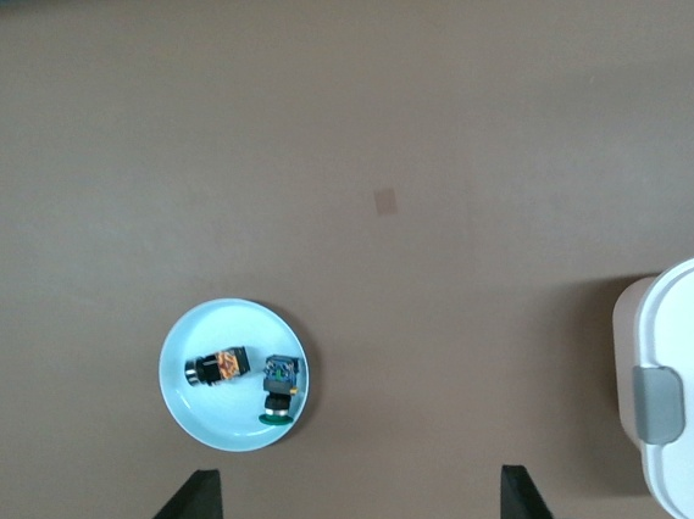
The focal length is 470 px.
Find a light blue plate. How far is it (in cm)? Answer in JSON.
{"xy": [221, 413], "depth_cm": 58.1}
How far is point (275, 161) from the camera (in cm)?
55.3
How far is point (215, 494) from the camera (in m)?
0.15
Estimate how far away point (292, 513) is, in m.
0.58
